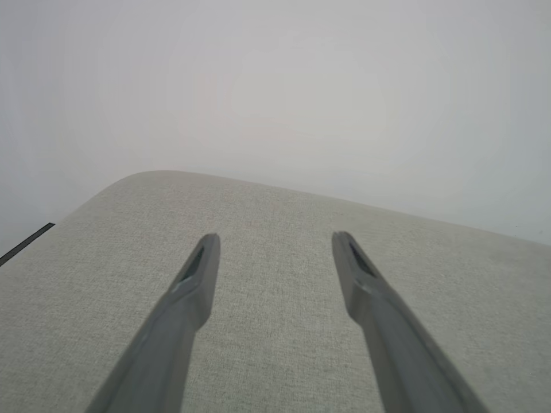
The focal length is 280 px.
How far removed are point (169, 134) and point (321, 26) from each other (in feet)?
1.206

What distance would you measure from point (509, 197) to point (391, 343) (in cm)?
75.3

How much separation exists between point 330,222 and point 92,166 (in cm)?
57.5

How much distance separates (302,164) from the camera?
0.611 metres

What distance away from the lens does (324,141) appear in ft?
1.913

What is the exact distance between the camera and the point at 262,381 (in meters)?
0.202

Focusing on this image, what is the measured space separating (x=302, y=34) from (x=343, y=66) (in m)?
0.094

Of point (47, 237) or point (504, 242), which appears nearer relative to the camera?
point (47, 237)

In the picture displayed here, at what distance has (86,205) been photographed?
37.9 centimetres

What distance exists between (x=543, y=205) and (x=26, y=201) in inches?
48.72

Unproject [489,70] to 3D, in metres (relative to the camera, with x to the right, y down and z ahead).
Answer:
(0.394, -0.251, 0.495)

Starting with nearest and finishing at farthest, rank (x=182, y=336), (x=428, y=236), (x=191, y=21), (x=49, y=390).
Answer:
(x=182, y=336) → (x=49, y=390) → (x=428, y=236) → (x=191, y=21)

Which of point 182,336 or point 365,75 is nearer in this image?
point 182,336

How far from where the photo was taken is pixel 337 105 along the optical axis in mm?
547

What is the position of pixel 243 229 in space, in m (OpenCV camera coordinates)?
(-0.041, 0.028, 0.354)

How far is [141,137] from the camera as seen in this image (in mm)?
605

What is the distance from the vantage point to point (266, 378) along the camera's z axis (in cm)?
20.4

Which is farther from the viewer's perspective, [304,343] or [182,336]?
[304,343]

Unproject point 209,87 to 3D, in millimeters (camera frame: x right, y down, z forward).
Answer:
(-131, -234, 545)

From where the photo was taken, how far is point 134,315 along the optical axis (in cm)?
23.3

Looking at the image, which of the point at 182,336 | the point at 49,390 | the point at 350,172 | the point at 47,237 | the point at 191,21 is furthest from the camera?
the point at 350,172

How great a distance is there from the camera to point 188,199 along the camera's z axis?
0.406 meters

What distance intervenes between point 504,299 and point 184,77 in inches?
23.79
